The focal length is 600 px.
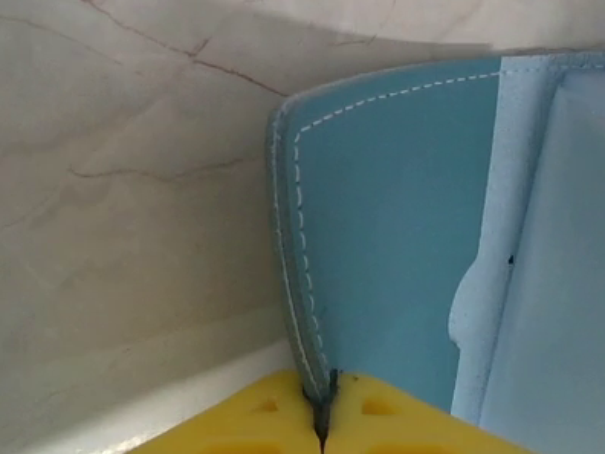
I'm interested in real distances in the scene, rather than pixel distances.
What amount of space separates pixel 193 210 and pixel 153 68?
22mm

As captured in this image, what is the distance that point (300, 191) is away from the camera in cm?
9.1

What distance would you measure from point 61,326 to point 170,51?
4.1 cm

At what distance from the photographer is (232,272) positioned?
0.321ft

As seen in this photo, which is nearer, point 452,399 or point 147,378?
point 147,378

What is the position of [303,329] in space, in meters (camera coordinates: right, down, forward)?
(0.000, 0.015, 0.090)

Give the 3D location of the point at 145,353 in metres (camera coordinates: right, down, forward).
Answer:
(-0.024, 0.020, 0.096)

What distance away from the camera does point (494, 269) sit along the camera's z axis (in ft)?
0.428

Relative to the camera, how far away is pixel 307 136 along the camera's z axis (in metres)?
0.089

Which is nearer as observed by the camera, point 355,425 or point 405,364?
point 355,425

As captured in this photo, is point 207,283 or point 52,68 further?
point 207,283

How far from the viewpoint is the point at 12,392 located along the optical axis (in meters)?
0.087

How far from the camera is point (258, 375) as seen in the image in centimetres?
11.1

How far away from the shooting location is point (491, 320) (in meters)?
0.138

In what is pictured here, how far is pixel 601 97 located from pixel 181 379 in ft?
0.301

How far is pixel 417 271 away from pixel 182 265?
4.6 cm

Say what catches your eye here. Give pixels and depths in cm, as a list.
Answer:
- card holder [390,214]: 10.5 cm

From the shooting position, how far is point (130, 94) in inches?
3.03
